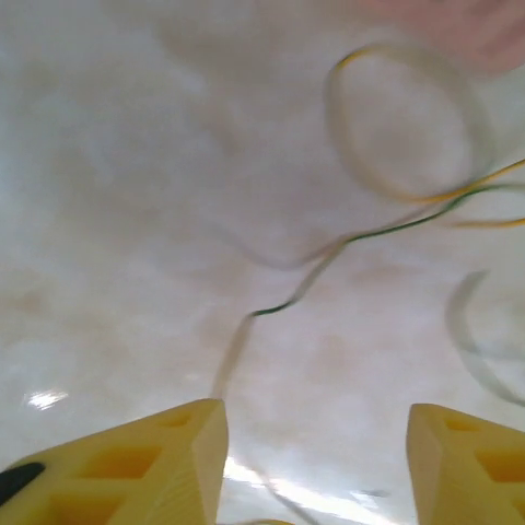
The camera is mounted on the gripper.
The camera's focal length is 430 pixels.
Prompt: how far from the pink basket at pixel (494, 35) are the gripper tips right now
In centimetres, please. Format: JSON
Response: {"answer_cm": 18}

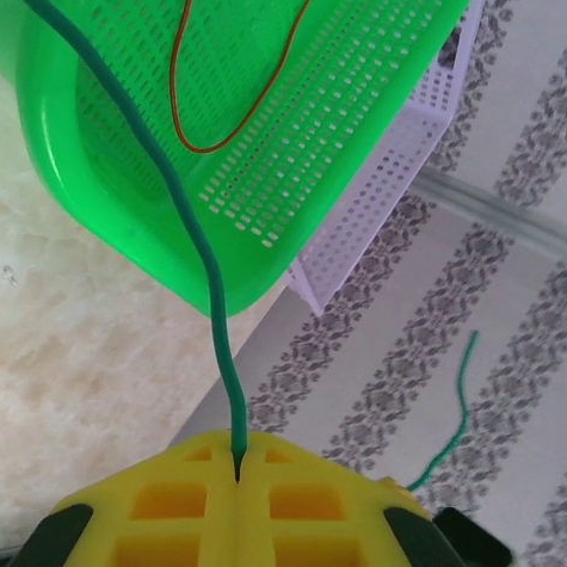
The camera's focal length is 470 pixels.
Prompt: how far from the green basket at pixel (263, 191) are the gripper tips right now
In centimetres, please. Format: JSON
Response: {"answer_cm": 28}

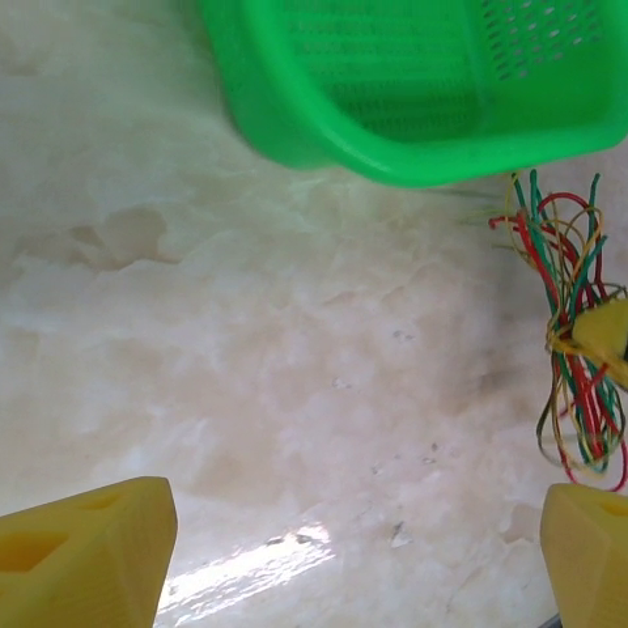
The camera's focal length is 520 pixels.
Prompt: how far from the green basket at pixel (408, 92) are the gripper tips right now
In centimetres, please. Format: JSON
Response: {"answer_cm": 29}

